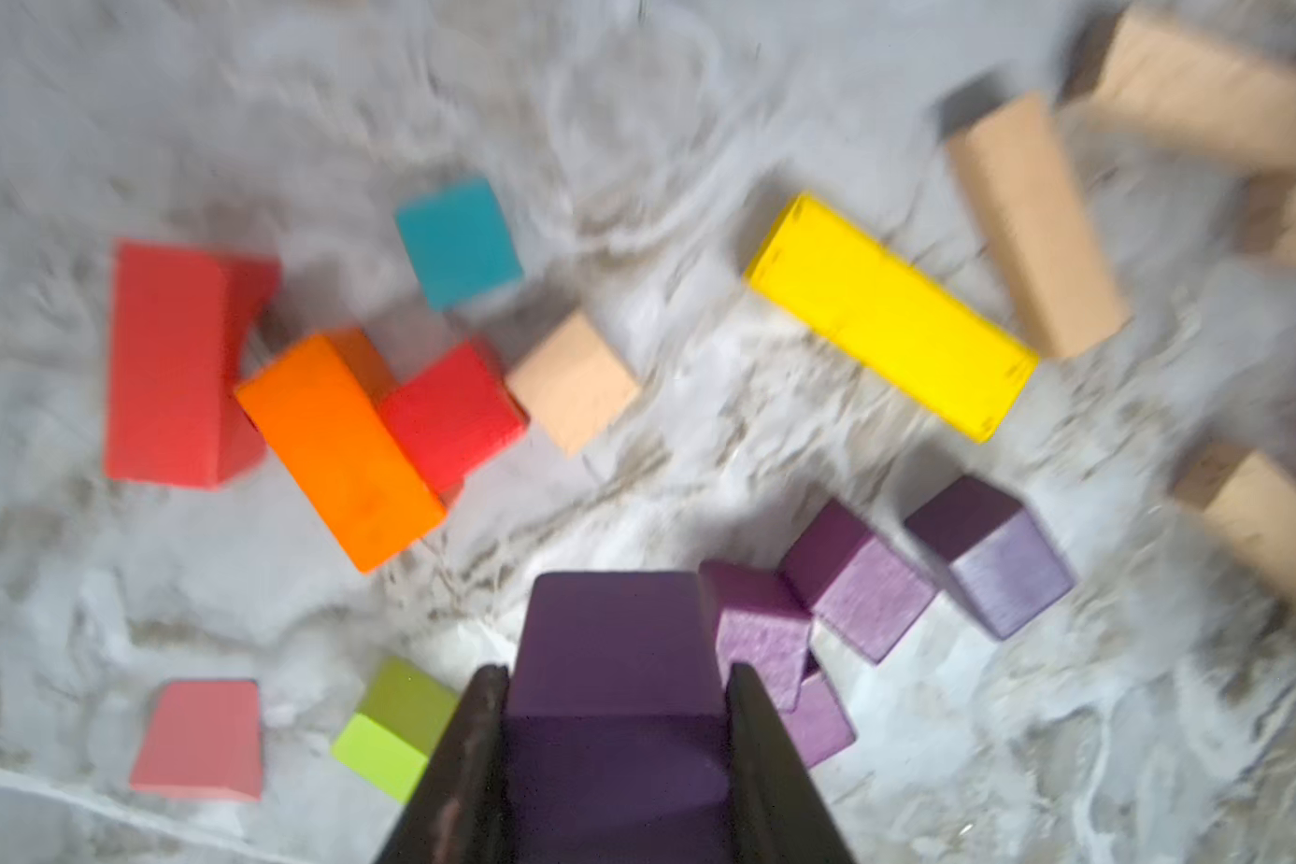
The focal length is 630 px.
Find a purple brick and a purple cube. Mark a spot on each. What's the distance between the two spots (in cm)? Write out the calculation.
Purple brick: pixel (758, 616), depth ≈ 17.8 cm
Purple cube: pixel (857, 586), depth ≈ 17.6 cm
Gap in the image plane ≈ 2.9 cm
Depth gap = 17.8 - 17.6 = 0.2 cm
Distance = √(gap in the image plane² + depth gap²) = √(2.9² + 0.2²) = 2.9 cm
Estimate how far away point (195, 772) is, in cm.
18.7
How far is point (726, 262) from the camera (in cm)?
19.2
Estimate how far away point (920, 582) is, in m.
0.177
